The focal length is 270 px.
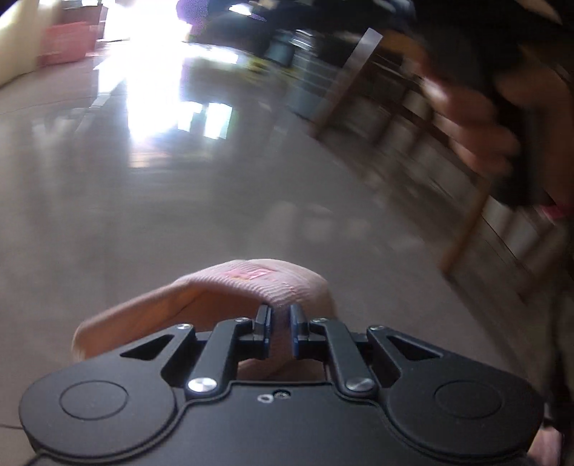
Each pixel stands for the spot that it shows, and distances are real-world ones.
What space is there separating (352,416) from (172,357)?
0.05 m

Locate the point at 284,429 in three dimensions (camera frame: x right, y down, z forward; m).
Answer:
(-0.001, 0.039, 0.047)

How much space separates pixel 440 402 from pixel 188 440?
59 millimetres

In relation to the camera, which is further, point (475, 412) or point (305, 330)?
point (305, 330)

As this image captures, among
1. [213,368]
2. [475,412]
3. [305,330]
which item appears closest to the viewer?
[475,412]

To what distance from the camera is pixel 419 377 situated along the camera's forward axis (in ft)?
0.20

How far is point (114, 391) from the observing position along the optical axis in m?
0.05

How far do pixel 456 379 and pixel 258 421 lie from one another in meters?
0.05

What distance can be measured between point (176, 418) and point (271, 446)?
0.073ft

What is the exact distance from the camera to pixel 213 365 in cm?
6.9

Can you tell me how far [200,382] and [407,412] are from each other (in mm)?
52

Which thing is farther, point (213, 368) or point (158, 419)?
point (213, 368)

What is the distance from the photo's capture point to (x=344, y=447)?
0.04 m

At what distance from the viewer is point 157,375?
6.1 centimetres

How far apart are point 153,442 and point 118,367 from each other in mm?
32

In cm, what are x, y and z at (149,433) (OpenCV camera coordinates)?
(-2.9, 3.9, 4.0)

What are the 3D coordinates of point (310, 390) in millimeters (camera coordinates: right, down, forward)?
(6, 37, 61)

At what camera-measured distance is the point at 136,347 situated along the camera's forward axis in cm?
7.4

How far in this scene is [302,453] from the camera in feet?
0.13

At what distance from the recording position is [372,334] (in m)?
0.09

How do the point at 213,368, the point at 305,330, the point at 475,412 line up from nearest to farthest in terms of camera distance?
1. the point at 475,412
2. the point at 213,368
3. the point at 305,330

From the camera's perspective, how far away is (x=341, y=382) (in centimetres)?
6.2
